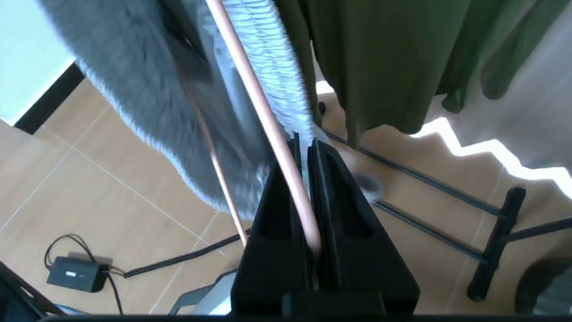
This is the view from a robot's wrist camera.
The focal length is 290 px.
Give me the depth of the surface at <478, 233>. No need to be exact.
88 cm

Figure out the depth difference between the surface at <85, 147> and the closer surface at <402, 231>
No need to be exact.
42 cm

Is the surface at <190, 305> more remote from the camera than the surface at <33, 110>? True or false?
False

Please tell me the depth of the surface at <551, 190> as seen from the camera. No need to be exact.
89 cm

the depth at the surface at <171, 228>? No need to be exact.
115 cm

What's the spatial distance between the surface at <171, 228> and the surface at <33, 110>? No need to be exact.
98 cm

